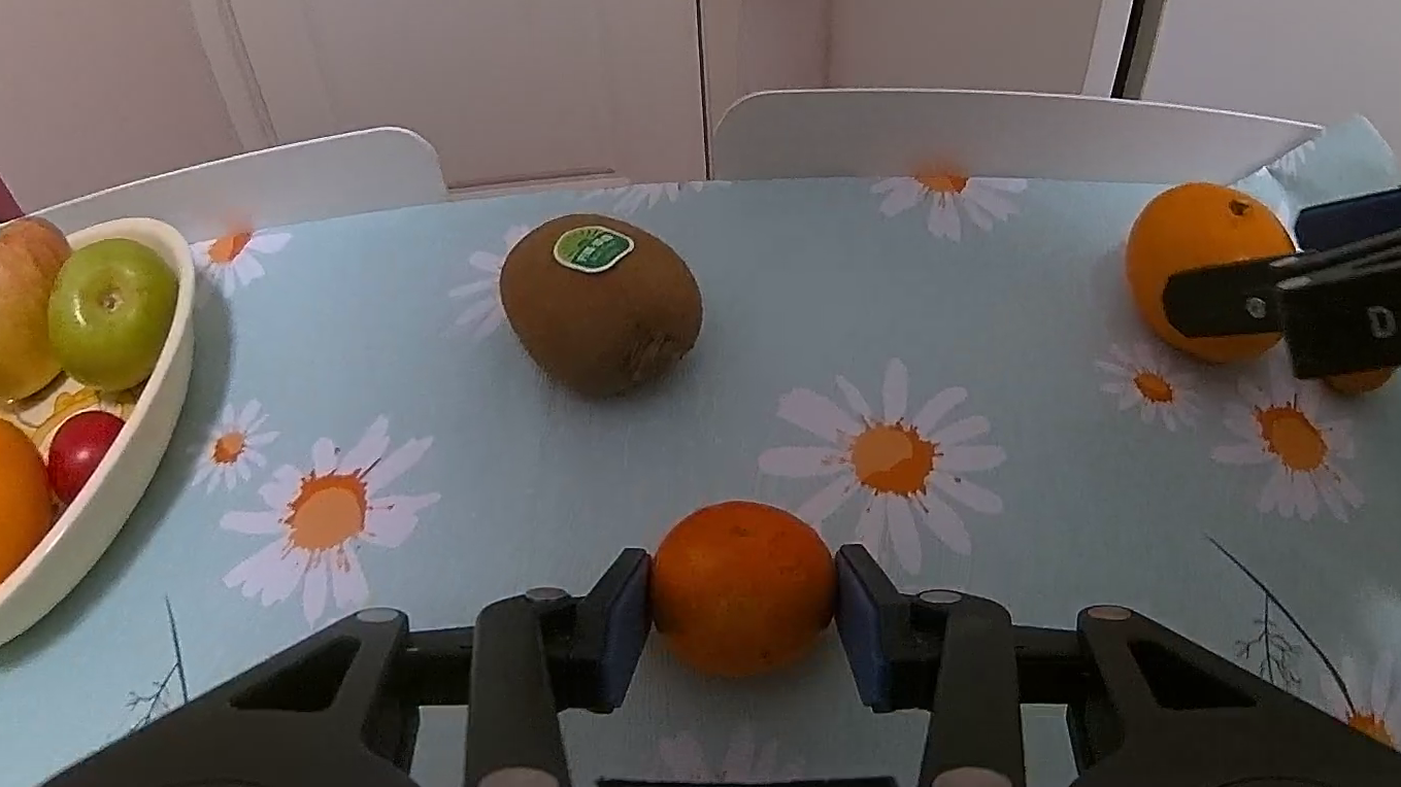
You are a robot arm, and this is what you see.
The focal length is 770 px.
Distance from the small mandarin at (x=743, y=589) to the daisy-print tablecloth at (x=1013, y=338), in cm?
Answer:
About 13.6 cm, straight-line.
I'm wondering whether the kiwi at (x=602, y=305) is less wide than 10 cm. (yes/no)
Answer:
Yes.
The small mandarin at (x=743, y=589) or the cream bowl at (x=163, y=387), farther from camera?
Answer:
The cream bowl, by depth.
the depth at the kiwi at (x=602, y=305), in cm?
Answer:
About 19.2 cm from the camera.
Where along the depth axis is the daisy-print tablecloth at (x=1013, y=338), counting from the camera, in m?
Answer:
It's roughly 0.226 m from the lens.
